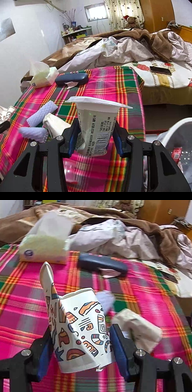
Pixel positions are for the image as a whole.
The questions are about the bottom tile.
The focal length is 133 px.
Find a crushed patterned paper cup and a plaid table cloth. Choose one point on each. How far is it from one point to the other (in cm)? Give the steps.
Crushed patterned paper cup: pixel (78, 330), depth ≈ 9.5 cm
Plaid table cloth: pixel (3, 317), depth ≈ 20.2 cm
Offset in the image plane ≈ 13.9 cm
Depth offset = 20.2 − 9.5 = 10.7 cm
Total distance = √(offset in the image plane² + depth offset²) = √(13.9² + 10.7²) = 17.5 cm
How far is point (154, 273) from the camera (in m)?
0.417
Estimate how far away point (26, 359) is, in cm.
6.7
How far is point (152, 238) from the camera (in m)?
0.756
